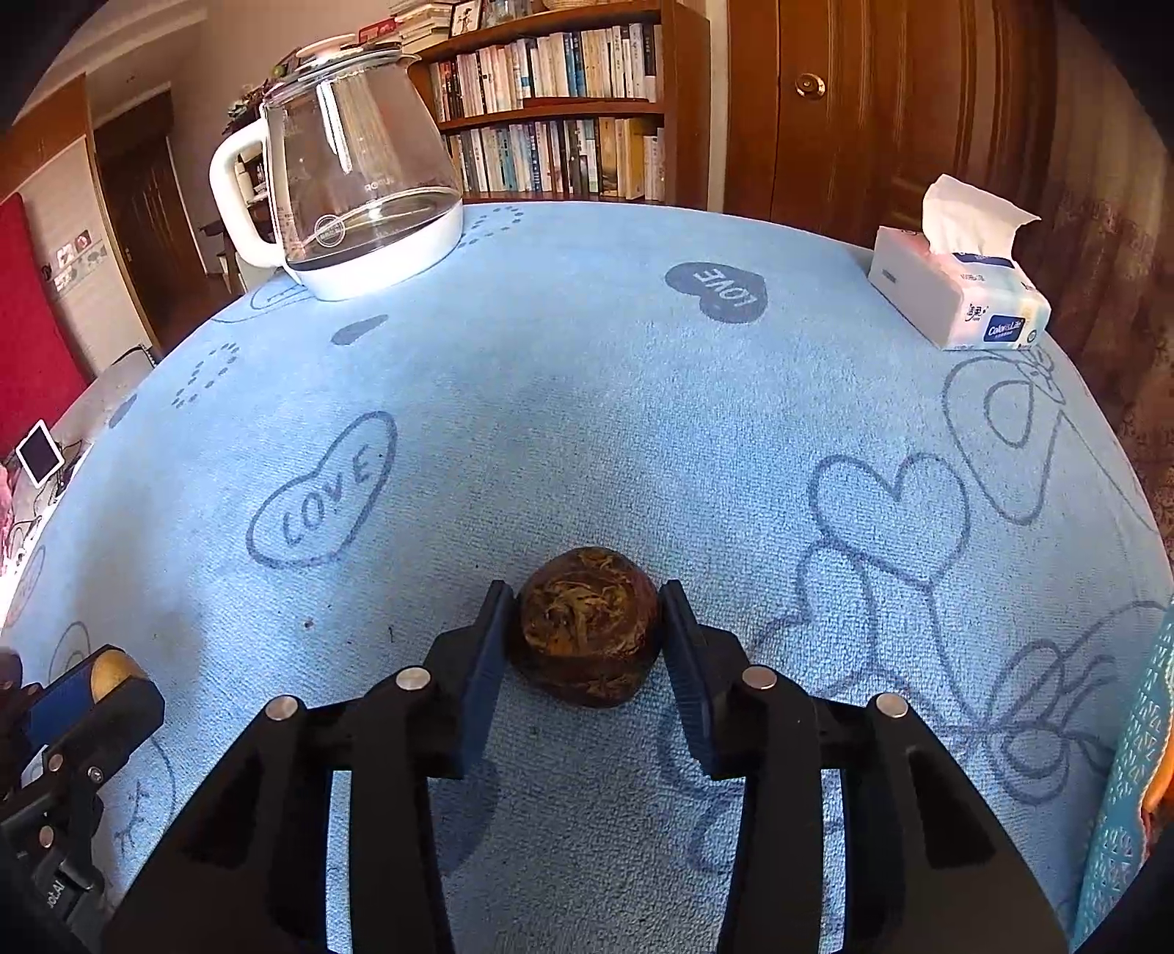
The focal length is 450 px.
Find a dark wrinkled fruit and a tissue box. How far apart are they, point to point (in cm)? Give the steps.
Dark wrinkled fruit: pixel (585, 637), depth ≈ 10.1 cm
Tissue box: pixel (927, 293), depth ≈ 20.0 cm
Offset across the image ≈ 26.1 cm
Depth offset = 20.0 − 10.1 = 9.9 cm
Total distance = √(offset across the image² + depth offset²) = √(26.1² + 9.9²) = 27.9 cm
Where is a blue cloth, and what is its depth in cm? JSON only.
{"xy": [315, 492], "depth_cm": 16.2}
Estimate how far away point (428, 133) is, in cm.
24.3
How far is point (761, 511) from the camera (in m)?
0.143
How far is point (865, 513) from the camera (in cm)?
13.7
